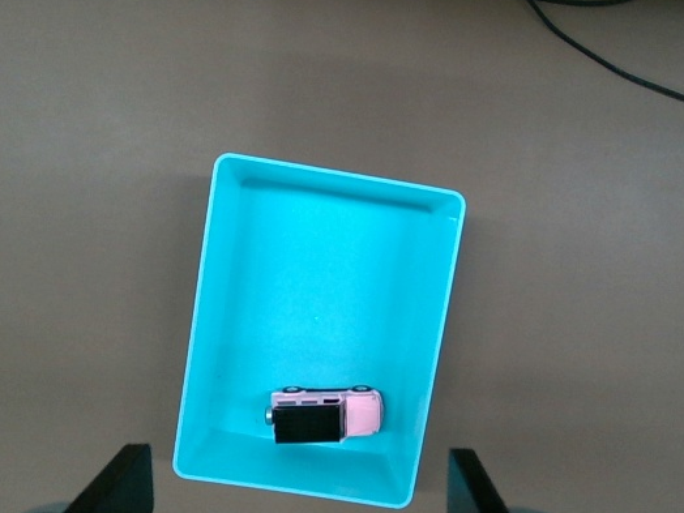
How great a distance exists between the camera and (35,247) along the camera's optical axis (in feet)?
1.868

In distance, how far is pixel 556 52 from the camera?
1.901 feet

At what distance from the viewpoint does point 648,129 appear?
23.06 inches

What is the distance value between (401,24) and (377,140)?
131mm

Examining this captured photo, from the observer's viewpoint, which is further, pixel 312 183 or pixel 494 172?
pixel 494 172

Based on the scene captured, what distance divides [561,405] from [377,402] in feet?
0.735

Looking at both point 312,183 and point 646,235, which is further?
point 646,235

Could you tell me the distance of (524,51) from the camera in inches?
22.76

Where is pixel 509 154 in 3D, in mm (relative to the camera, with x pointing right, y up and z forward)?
(191, 116, 582)

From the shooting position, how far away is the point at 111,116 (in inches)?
22.31

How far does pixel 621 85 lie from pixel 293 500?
0.617 m

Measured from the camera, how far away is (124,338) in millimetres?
577

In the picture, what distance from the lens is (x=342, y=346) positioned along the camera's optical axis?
582mm

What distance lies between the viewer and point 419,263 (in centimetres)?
57.3

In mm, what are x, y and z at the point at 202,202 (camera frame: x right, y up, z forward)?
(-158, 61, 575)

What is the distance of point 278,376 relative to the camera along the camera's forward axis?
1.908 feet

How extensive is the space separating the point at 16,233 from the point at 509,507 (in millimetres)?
662

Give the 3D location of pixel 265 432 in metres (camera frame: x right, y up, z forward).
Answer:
(-0.090, -0.207, 0.584)

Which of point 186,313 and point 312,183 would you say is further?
point 186,313

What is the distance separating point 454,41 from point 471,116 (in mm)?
86

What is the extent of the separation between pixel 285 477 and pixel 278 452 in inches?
1.88
